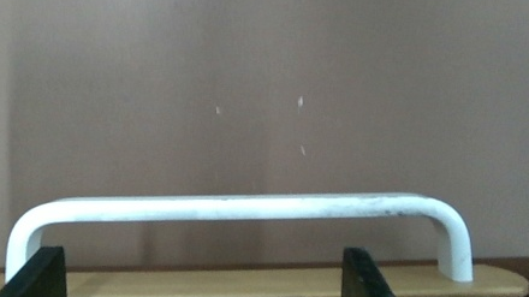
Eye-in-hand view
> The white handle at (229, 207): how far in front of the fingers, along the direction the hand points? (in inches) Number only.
0.7
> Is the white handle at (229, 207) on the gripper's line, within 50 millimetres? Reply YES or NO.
YES.
